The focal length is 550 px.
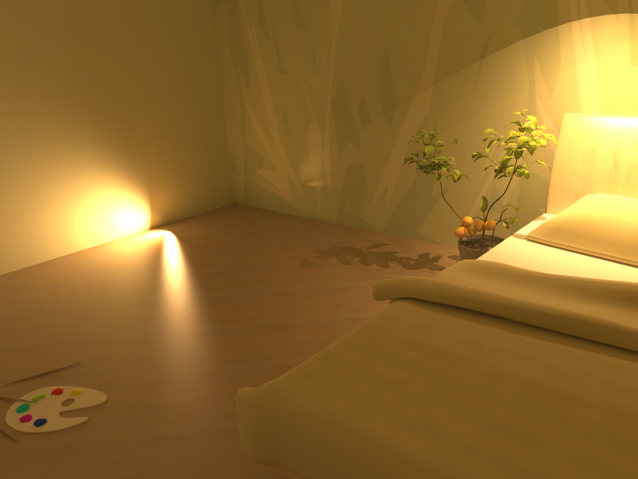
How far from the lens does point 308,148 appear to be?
4236 millimetres

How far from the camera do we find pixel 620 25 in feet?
8.81

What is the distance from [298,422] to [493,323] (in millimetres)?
747

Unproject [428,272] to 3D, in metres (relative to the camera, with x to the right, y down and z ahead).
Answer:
(0.64, 0.20, 3.26)

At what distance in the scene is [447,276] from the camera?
2138 mm

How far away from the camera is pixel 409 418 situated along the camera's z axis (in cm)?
134

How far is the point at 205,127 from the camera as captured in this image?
4.62 metres

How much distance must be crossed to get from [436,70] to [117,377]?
8.12 feet

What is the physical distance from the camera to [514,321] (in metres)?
1.77

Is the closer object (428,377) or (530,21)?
(428,377)

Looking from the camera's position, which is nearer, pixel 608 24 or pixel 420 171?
pixel 608 24

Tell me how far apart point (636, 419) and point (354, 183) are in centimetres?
291

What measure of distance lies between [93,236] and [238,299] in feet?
5.23

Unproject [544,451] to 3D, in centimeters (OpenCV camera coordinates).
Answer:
(49, 46, 121)

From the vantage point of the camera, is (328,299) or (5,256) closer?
(328,299)

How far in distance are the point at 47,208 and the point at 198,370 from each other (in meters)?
2.05

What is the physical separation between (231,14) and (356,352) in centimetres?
354

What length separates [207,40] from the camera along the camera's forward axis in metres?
4.49

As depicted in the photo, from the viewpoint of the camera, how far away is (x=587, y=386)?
1.42 meters

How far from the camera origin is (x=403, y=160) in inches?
146

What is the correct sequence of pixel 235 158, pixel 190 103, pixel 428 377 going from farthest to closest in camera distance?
pixel 235 158, pixel 190 103, pixel 428 377

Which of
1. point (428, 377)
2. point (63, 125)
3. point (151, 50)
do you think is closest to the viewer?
point (428, 377)

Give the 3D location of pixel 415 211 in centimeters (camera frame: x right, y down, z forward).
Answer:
(66, -19, 376)
